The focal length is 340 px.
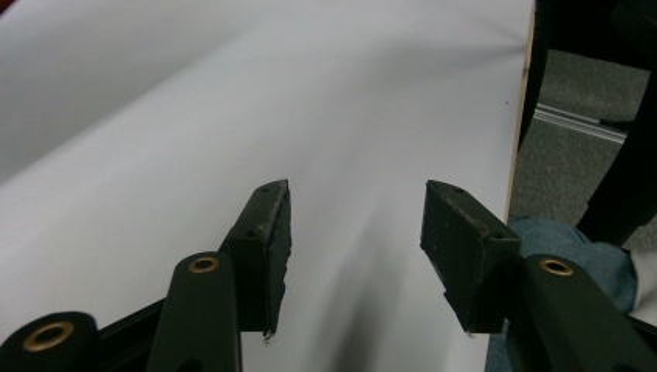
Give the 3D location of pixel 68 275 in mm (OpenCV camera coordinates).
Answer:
(-107, 36, 137)

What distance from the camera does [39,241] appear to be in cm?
14.5

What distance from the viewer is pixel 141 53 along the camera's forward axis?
23.2cm

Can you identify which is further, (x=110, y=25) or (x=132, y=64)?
(x=110, y=25)

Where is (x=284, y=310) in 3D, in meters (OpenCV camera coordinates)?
(-0.017, 0.049, 0.132)

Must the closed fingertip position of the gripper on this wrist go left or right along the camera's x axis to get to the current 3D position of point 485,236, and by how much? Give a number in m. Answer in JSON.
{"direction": "right", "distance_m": 0.024}

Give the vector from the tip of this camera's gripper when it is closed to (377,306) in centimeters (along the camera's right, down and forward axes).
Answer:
(1.0, 4.1, 2.1)

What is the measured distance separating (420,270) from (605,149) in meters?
1.272

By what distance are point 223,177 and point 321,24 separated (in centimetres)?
16.3

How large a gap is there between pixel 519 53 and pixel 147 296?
0.282 m

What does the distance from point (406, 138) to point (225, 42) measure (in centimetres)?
15.2

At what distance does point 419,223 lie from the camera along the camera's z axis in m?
0.159

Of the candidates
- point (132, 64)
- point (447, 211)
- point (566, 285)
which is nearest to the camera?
point (566, 285)

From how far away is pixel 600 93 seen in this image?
49.16 inches

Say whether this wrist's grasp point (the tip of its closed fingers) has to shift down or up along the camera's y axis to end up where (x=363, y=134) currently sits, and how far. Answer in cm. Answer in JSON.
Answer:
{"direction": "up", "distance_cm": 3.7}

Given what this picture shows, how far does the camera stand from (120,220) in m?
0.153

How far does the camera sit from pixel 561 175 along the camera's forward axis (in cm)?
100.4

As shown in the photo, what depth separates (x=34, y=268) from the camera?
13.8 centimetres

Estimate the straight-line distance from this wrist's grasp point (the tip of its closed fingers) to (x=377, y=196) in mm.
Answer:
55

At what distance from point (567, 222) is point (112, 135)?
1.069 meters

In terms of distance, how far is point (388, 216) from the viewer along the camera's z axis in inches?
6.30

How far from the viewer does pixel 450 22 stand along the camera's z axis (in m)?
0.272

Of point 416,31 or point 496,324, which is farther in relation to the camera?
point 416,31

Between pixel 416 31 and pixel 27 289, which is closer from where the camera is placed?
pixel 27 289

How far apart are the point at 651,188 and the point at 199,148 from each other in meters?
0.439

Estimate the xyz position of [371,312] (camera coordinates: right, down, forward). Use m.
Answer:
(0.017, 0.050, 0.133)

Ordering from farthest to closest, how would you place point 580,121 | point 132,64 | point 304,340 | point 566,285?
point 580,121 > point 132,64 > point 304,340 > point 566,285
